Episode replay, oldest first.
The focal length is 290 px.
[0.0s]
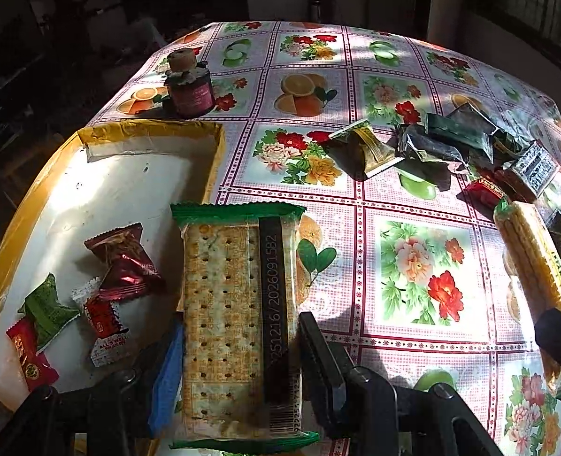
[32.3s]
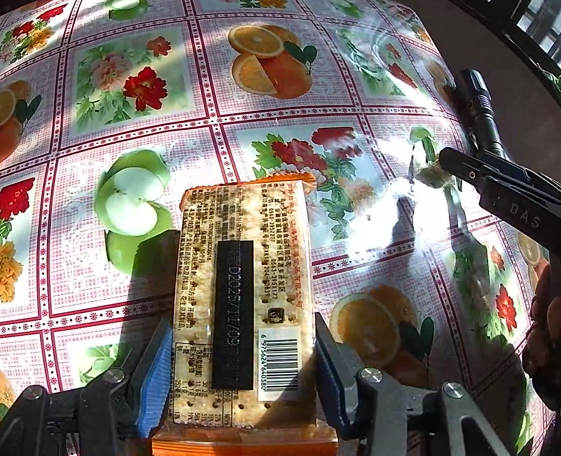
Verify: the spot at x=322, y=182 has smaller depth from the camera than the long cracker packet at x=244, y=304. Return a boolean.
false
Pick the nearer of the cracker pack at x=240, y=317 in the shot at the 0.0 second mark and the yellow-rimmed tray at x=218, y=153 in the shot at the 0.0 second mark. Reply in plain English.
Depth-wise, of the cracker pack at x=240, y=317 in the shot at the 0.0 second mark and the yellow-rimmed tray at x=218, y=153 in the shot at the 0.0 second mark, the nearer is the cracker pack.
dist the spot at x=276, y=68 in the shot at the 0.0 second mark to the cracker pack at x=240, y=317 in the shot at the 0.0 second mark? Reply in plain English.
As the crow flies, the spot at x=276, y=68 in the shot at the 0.0 second mark to the cracker pack at x=240, y=317 in the shot at the 0.0 second mark is 39.5 cm.
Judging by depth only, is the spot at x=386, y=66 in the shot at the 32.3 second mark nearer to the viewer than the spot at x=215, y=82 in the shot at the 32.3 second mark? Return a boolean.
false
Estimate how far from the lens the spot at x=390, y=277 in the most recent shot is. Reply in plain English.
Looking through the camera, the spot at x=390, y=277 in the most recent shot is about 17.5 cm away.
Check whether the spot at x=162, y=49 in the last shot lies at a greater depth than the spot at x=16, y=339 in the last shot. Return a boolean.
true
